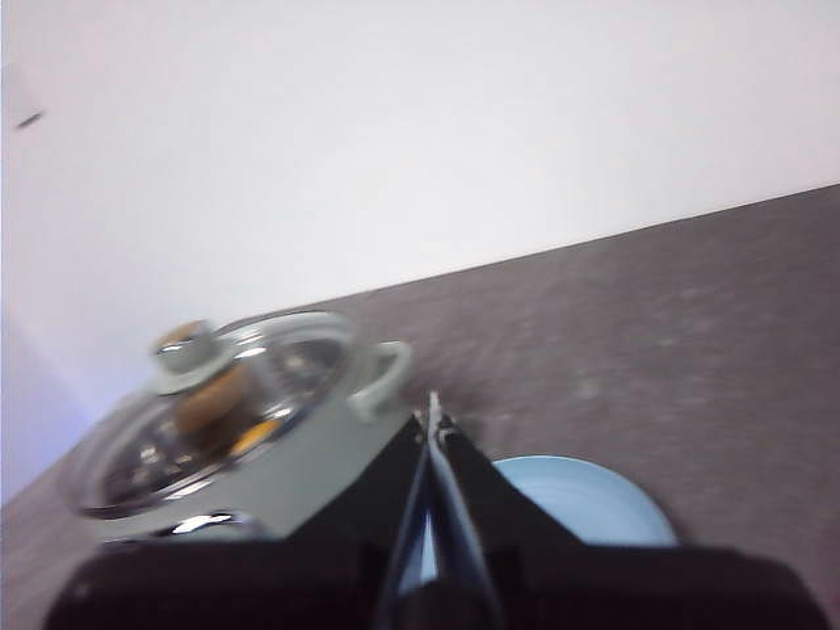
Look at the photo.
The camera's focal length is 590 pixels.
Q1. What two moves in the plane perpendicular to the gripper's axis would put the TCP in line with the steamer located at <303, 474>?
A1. Left: 79 mm and down: 156 mm.

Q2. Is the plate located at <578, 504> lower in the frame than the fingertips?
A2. Yes.

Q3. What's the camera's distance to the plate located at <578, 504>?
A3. About 389 mm.

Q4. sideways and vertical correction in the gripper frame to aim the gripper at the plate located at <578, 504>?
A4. Right: 97 mm and down: 186 mm.

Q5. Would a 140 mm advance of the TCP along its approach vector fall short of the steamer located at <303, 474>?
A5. Yes.

